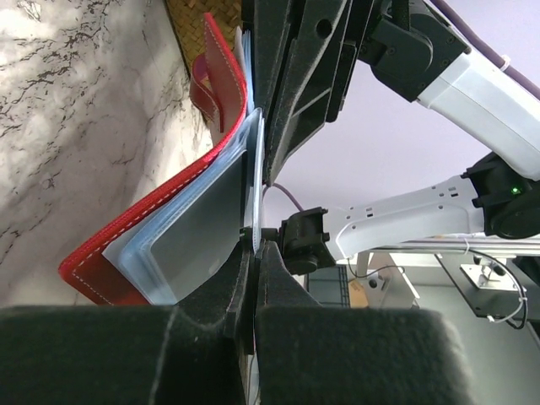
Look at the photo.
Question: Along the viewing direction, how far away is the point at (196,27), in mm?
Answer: 260 millimeters

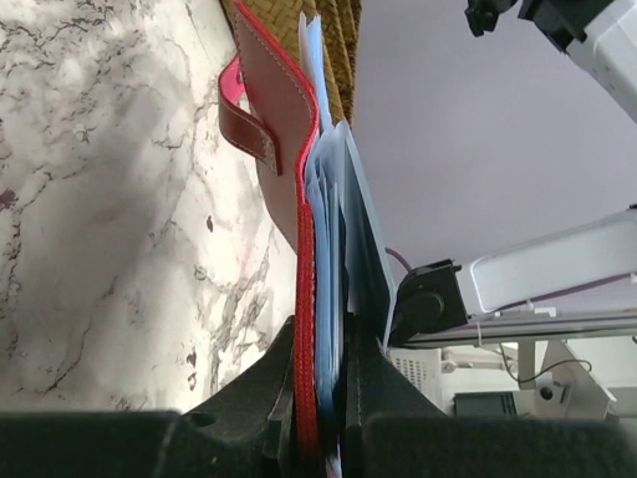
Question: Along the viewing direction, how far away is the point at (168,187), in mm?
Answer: 252 millimeters

